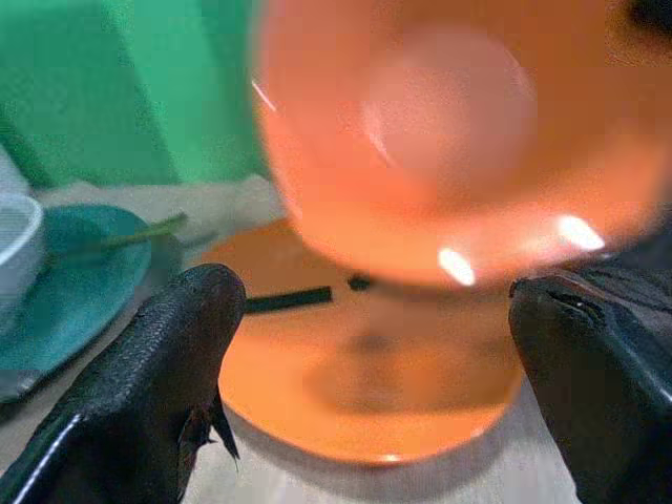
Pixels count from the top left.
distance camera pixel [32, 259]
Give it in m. Roughly 0.279 m.
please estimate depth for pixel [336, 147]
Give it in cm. I'd estimate 22.7 cm.
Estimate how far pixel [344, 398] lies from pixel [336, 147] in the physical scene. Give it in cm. 13.0 cm
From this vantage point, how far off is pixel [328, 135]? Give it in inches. It's 8.9 in away.
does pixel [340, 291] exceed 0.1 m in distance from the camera Yep
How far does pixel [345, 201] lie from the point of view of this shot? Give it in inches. Roughly 8.3 in.
